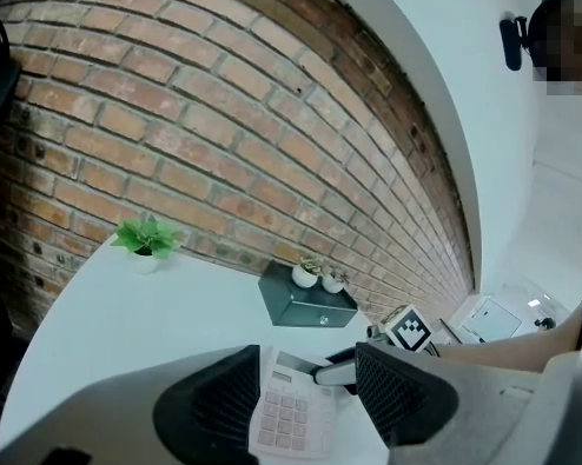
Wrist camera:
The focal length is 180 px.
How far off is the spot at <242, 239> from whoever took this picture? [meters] 0.444
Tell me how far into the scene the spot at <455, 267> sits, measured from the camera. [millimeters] 1101
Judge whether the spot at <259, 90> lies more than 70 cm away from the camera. No.
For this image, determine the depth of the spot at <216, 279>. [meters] 0.390
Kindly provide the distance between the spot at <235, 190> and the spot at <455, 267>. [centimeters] 167.9
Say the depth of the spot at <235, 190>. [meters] 0.393
